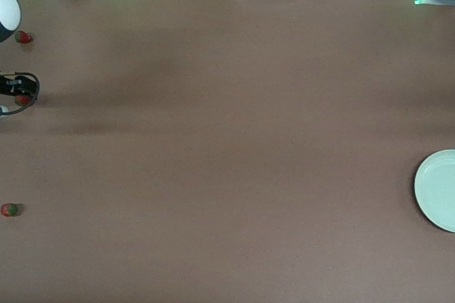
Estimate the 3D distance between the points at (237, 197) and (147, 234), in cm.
22.1
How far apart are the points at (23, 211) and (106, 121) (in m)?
0.282
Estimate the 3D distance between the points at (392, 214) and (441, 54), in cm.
45.2
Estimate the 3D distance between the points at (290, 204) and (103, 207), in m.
0.435
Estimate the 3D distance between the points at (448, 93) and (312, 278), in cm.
57.7
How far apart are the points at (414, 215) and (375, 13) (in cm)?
55.0
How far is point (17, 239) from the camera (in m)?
1.043
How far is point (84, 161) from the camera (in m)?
1.102
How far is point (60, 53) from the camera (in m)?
1.198
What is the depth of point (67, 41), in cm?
120.8
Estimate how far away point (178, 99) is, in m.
1.152
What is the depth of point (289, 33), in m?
1.210
